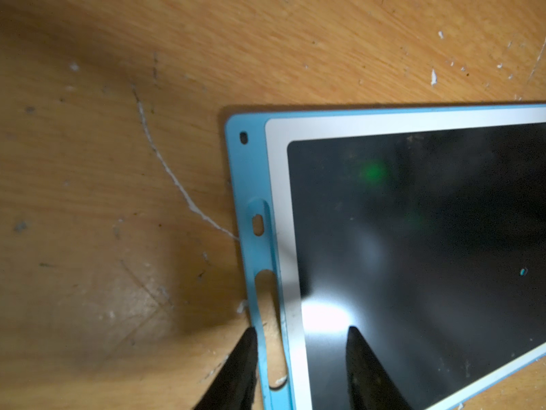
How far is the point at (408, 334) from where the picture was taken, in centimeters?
13.1
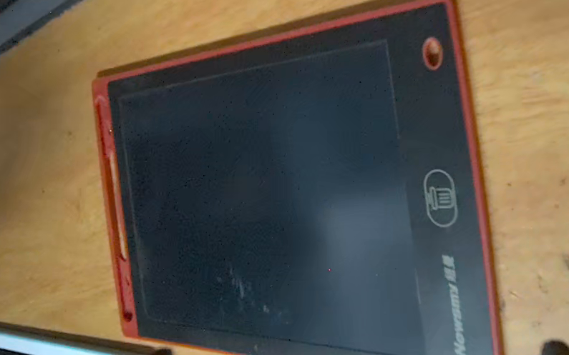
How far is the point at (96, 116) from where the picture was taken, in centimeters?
30.3
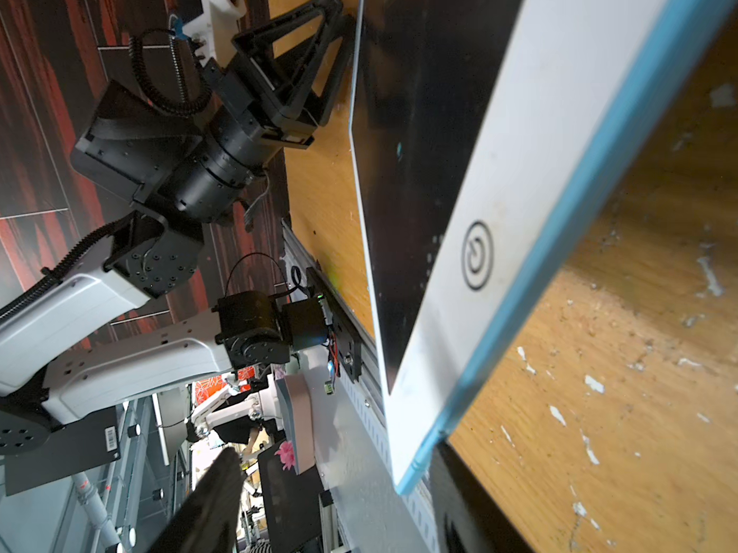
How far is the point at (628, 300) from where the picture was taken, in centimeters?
14.1
